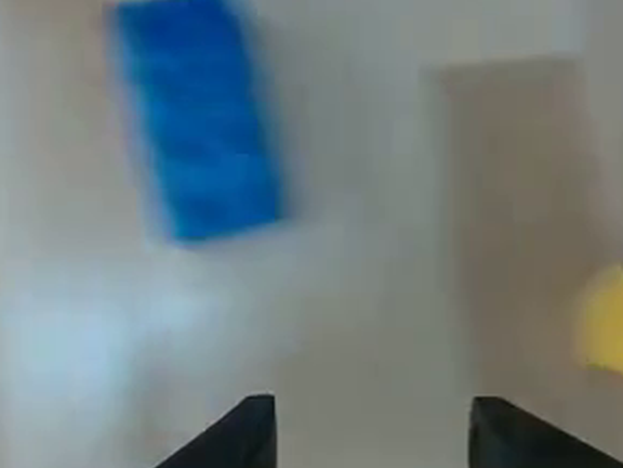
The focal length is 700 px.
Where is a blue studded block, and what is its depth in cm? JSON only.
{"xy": [187, 61], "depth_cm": 18.2}
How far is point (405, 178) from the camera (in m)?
0.206
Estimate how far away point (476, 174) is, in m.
0.208
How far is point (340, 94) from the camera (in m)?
0.205
